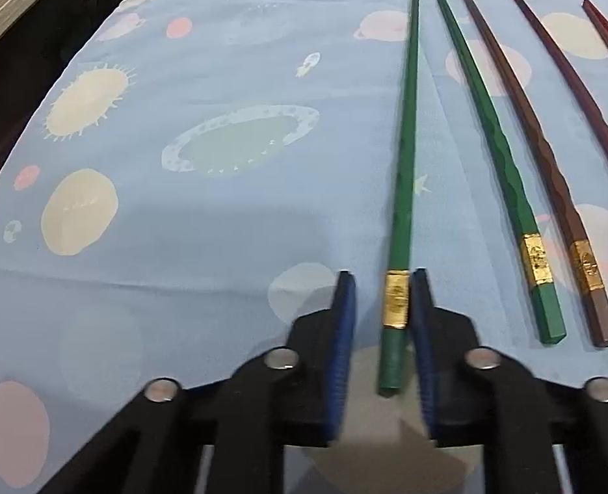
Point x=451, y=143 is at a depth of 6.1 in.
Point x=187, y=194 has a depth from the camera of 6.5 in.
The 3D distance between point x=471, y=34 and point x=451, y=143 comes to 3.6 in.
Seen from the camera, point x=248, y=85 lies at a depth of 7.6 in.
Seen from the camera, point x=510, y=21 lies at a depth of 7.5 in.
